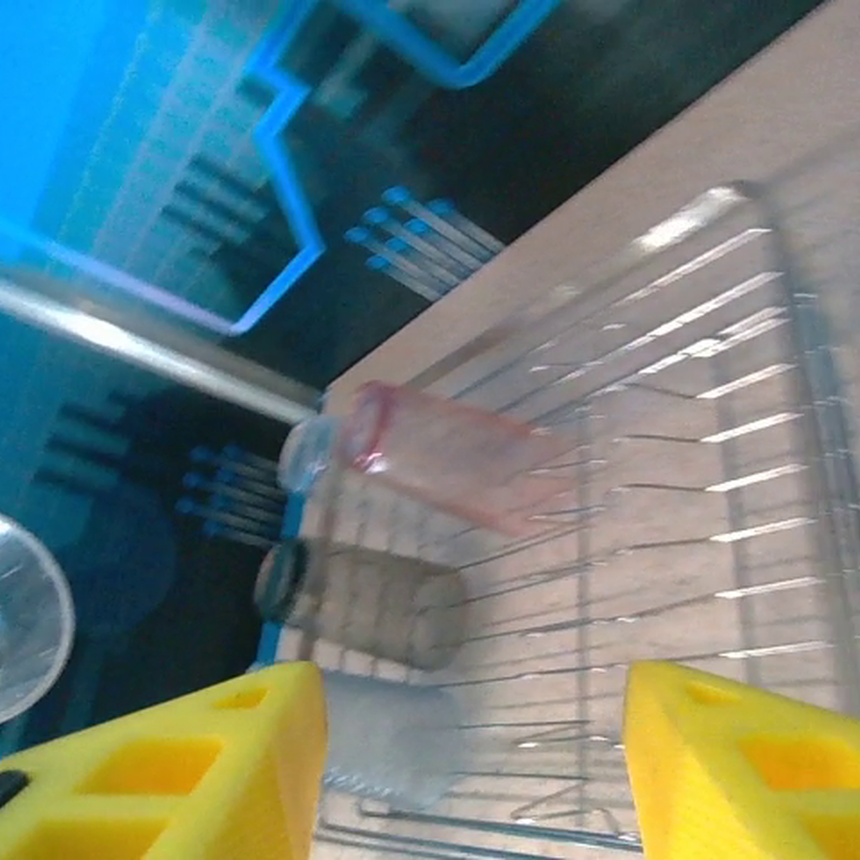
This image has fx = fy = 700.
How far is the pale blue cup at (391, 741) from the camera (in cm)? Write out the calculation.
True size ≈ 7.6 cm
Opposite edges: (382, 800), (400, 683)
Apparent size = √((400 − 382)² + (800 − 683)²) = 118 px
Distance = focal length × true size ÷ apparent size = 700 × 7.6 ÷ 118 = 45.1 cm
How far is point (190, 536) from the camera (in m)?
0.89
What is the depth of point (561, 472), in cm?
53.7
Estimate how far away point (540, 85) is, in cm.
56.9
